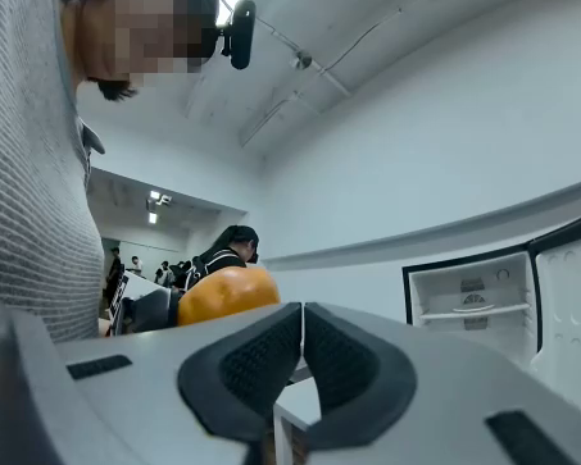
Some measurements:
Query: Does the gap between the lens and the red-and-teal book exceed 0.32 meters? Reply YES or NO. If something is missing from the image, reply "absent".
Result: absent
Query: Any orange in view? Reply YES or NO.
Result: YES
